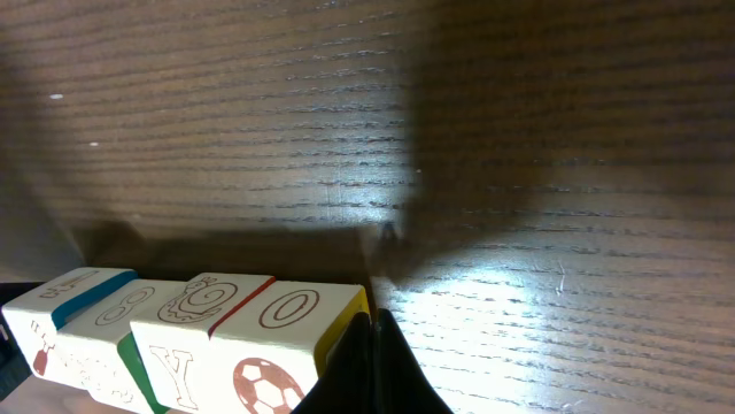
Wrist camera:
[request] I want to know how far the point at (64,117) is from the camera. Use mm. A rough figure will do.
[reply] 118 millimeters
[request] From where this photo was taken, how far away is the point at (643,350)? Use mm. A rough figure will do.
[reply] 90 millimeters
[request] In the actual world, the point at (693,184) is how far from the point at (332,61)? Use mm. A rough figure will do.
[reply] 79 millimeters
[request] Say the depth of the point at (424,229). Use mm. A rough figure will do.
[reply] 95 millimeters
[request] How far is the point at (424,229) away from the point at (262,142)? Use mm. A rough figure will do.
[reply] 48 millimeters
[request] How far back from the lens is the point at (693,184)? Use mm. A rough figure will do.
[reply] 73 millimeters
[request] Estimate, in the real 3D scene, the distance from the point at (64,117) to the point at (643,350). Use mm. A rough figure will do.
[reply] 178 millimeters
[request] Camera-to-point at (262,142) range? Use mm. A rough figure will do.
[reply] 99 millimeters
